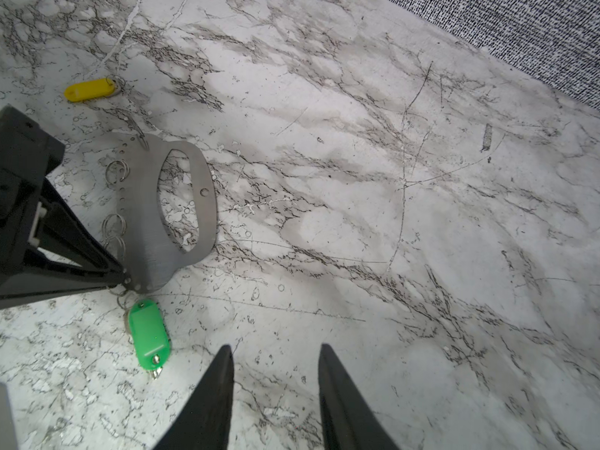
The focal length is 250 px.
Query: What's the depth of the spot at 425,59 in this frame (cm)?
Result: 35.1cm.
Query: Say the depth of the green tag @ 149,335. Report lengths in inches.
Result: 7.1in.
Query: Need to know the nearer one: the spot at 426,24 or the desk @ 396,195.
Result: The desk @ 396,195.
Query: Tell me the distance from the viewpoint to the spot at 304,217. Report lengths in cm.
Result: 24.2cm.
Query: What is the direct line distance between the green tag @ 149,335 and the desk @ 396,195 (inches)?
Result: 9.9in.
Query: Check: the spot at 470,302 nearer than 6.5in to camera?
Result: No.
